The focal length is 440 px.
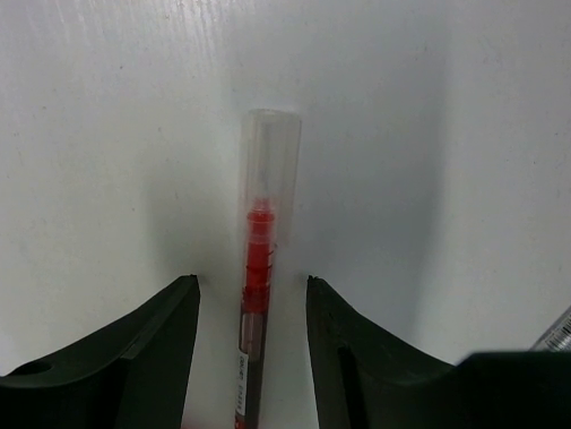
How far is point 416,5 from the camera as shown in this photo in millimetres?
124

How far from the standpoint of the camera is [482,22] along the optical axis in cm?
12.6

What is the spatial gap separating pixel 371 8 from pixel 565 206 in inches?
3.56

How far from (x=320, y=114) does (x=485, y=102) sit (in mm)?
49

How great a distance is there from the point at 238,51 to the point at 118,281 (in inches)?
3.39

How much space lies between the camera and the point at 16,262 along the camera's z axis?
0.147 metres

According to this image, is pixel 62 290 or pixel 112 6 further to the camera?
pixel 62 290

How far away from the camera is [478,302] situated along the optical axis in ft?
0.526

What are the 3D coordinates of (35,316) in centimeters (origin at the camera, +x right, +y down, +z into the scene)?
(-9.1, 3.7, 15.5)

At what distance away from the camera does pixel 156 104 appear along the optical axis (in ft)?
0.427

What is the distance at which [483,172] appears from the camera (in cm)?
14.2

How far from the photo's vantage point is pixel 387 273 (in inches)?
6.07

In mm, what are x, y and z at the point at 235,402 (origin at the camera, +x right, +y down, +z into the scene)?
(-20, 75, 174)

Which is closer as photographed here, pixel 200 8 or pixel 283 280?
pixel 200 8

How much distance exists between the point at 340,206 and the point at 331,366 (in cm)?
6.0

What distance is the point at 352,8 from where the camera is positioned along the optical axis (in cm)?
12.3

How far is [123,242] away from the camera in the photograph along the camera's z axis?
146mm

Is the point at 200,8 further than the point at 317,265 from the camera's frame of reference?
No

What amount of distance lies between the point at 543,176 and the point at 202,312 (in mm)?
122

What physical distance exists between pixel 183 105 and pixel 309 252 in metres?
0.062

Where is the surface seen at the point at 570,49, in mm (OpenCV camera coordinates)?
(81, -47, 130)
